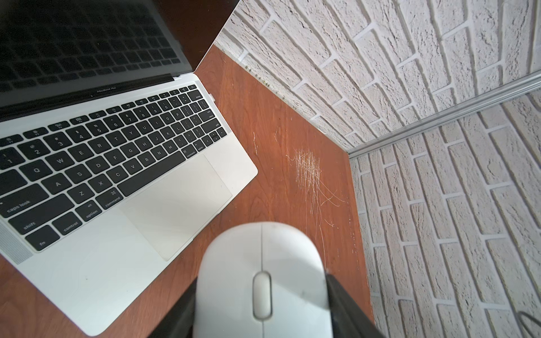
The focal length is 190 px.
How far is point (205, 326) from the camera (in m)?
0.074
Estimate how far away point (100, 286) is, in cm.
19.6
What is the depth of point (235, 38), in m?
0.438
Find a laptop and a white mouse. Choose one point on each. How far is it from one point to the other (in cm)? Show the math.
Laptop: at (124, 160), depth ~ 23.8 cm
White mouse: at (262, 284), depth ~ 7.6 cm
Difference across the image ~ 18.5 cm
Depth difference = 23.8 - 7.6 = 16.2 cm
Total distance = sqrt(difference across the image**2 + depth difference**2) = sqrt(18.5**2 + 16.2**2) = 24.6 cm
